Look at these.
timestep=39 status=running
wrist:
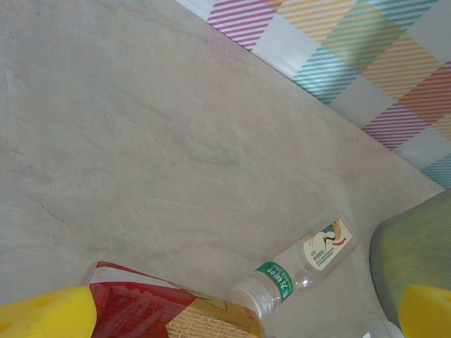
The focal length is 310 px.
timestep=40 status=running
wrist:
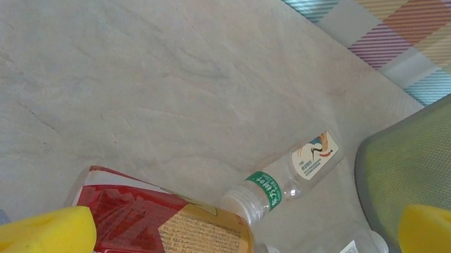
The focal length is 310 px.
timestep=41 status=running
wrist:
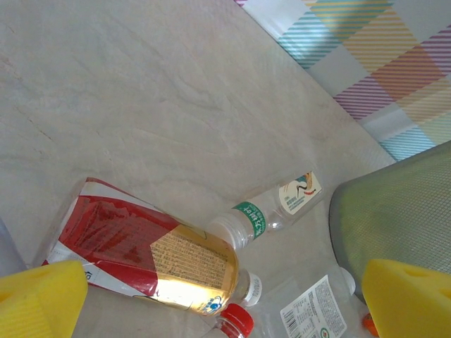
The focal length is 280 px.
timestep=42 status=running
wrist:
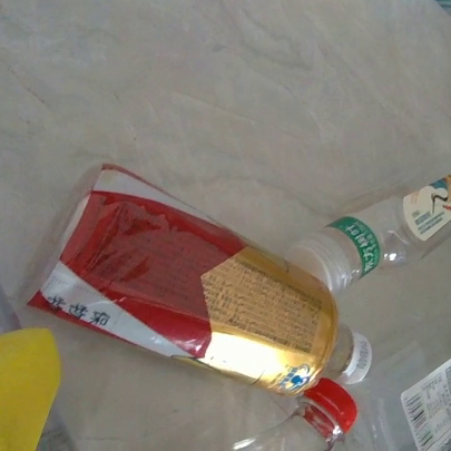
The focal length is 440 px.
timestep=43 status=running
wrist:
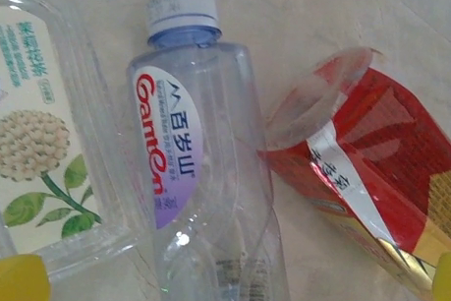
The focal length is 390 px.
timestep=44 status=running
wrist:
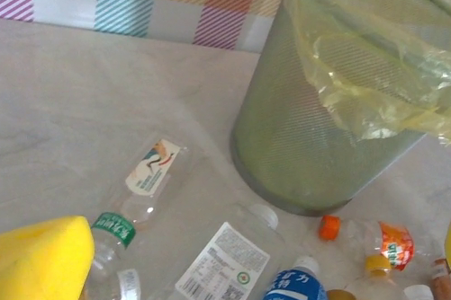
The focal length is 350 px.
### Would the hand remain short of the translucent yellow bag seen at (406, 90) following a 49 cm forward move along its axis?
nope

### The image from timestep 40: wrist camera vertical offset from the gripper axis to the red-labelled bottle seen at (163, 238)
10.0 cm down

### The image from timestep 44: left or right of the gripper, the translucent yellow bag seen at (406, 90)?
right

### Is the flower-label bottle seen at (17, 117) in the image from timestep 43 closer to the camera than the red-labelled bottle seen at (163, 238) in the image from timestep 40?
yep

